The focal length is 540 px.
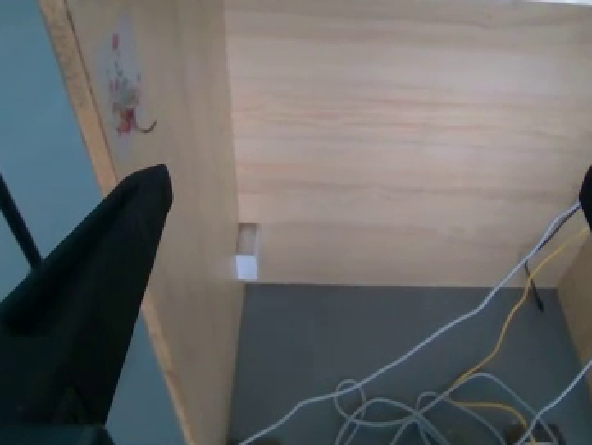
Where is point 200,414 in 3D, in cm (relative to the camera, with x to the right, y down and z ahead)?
(-12.2, 25.3, 75.6)

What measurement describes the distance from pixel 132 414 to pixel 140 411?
0.02m

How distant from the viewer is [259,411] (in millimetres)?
1094

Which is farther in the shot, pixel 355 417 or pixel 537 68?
pixel 355 417

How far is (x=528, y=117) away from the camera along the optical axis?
907 millimetres

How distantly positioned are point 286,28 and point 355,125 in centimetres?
20.9

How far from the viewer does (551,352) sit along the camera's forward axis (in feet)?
3.83

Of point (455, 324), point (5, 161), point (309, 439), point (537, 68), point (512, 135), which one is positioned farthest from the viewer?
point (5, 161)

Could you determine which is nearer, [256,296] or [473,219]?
[473,219]

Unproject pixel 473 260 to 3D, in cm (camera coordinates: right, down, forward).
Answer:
(39.3, 8.4, 119.8)

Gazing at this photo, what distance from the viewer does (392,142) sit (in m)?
0.95

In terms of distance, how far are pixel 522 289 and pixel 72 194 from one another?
3.557 feet

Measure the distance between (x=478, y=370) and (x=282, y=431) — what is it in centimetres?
41.9

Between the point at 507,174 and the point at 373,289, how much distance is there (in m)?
0.41

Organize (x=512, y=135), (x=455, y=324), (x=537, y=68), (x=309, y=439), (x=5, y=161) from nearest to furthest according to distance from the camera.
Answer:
1. (x=537, y=68)
2. (x=512, y=135)
3. (x=309, y=439)
4. (x=455, y=324)
5. (x=5, y=161)

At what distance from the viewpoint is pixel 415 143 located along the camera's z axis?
95.6 centimetres

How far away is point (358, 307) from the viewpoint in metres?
1.23

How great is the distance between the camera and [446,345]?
3.869 feet

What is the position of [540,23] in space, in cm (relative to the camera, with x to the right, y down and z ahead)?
(36.3, -29.3, 78.5)

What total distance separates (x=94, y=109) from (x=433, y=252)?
95.7cm

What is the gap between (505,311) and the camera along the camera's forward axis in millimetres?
1226

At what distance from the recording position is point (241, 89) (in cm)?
87.6
